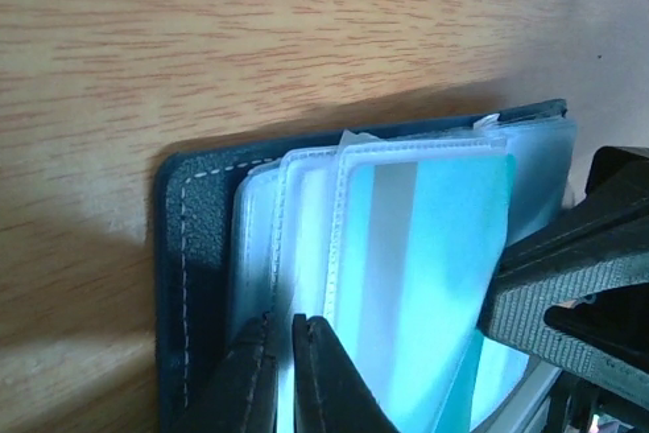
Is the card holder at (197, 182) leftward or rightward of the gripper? Left
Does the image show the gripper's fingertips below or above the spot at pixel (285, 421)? Above
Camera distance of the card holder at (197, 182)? ~8.0 centimetres
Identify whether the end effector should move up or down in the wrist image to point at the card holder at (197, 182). Up
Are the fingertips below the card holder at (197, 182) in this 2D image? Yes
